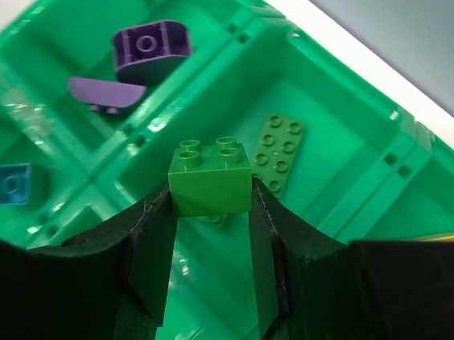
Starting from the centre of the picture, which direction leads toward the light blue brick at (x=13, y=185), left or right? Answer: left
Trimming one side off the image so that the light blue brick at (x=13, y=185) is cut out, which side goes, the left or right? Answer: left
